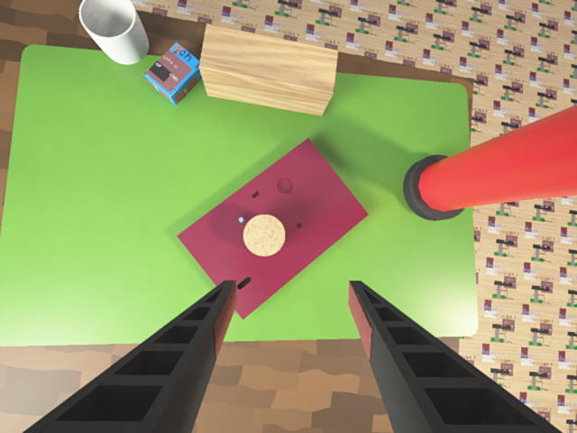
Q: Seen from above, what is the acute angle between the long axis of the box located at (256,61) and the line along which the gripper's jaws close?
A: 7°.
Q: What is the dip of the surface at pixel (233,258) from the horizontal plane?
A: 0°.
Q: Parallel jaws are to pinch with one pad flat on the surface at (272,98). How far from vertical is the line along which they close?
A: 90°.
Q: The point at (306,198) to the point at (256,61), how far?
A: 0.17 m.
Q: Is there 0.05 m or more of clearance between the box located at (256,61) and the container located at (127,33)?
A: Yes.
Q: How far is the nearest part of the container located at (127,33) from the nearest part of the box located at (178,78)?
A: 0.03 m.
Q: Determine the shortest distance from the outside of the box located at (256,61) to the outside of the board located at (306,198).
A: 0.04 m.
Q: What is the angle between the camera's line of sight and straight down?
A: 9°.
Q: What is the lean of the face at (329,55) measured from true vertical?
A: 90°.
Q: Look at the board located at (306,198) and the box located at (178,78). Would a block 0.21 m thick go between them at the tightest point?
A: No.
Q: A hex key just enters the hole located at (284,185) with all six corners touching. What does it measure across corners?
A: 0.02 m.
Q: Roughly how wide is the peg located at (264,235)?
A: 0.05 m.
